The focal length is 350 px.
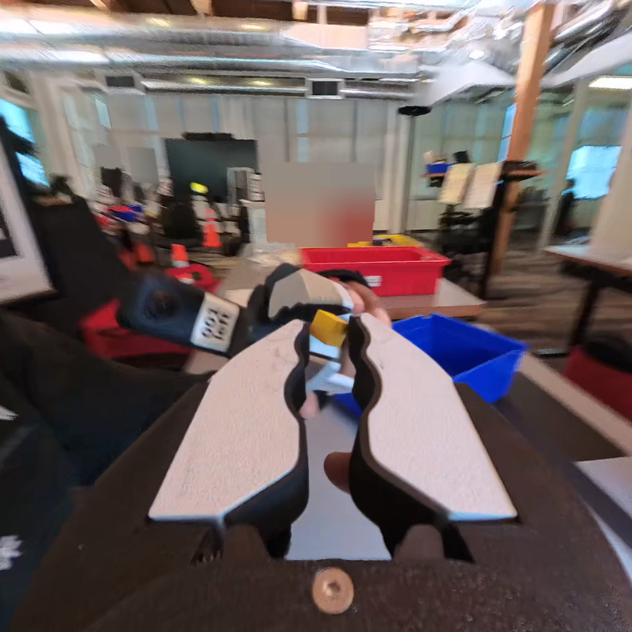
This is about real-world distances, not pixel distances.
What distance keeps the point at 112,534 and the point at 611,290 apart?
5106mm

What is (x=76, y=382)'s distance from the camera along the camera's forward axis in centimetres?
39.4

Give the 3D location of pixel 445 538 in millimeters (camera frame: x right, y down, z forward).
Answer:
(23, 41, 58)

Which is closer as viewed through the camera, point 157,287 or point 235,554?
point 235,554

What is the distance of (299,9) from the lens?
4865 mm

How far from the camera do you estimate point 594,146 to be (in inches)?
192.30

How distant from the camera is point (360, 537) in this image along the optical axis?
14.02 inches

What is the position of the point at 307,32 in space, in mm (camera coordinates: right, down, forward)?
(-90, -3708, 5059)

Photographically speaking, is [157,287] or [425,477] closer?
[425,477]

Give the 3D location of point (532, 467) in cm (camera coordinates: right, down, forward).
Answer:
(4.4, 3.2, 6.6)

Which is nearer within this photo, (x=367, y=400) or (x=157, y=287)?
(x=367, y=400)

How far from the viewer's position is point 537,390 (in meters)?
0.62

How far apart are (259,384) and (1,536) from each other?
14.26 inches

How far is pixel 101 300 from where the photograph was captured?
1101 mm

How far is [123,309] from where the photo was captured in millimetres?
237

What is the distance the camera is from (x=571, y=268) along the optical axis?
2028 mm

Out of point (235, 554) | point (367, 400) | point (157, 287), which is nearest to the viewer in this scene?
point (235, 554)

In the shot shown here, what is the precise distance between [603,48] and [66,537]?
21.595 feet

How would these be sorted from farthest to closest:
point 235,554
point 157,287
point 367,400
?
point 157,287
point 367,400
point 235,554

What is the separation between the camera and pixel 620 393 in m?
1.59

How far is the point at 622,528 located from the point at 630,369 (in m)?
1.66

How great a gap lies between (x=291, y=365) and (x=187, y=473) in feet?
0.13
